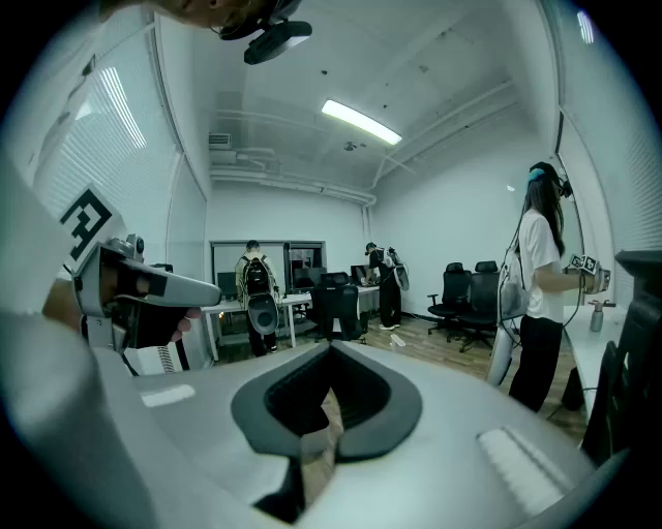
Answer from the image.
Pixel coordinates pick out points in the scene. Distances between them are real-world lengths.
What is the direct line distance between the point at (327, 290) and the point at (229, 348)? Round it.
202 cm
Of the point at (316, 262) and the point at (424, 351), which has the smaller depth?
The point at (424, 351)
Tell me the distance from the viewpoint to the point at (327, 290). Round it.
165 cm
